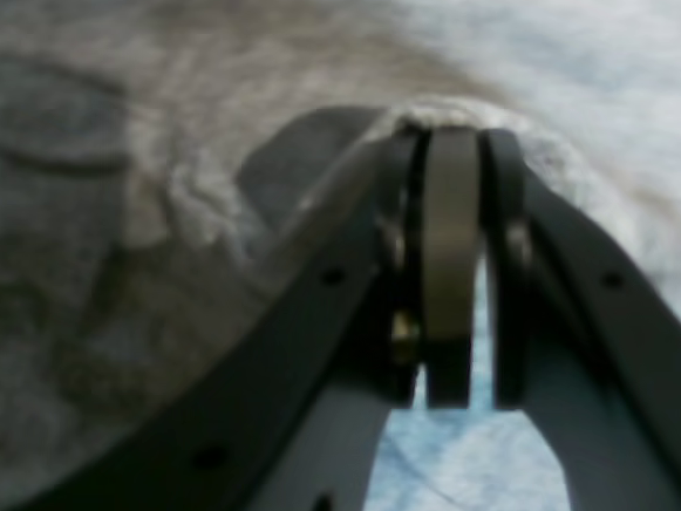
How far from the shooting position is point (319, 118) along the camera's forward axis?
12.0 centimetres

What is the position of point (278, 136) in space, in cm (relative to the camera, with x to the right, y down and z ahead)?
(-1.0, -2.2, 12.0)

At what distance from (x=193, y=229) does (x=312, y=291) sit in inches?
1.54

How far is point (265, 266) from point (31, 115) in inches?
1.69

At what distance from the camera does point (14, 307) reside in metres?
0.118

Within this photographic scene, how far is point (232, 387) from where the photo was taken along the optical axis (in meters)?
0.070

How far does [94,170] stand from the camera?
115 mm

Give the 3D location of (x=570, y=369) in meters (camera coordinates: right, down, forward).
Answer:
(0.029, 0.014, 0.077)

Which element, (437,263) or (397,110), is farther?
(397,110)

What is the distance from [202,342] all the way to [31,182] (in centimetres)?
3.8

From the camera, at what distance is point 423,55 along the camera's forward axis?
12.7 centimetres

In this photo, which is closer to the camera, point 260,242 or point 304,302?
point 304,302

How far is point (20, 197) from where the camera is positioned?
0.114 m

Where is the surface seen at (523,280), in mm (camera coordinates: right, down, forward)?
(26, 4, 88)

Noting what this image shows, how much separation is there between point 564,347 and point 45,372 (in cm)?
8.7

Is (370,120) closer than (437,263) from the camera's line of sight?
No

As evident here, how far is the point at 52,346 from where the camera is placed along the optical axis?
119 mm

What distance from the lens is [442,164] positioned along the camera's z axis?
0.097 m

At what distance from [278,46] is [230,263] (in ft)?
0.129

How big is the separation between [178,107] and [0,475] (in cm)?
6.8

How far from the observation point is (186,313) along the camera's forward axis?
0.394 feet
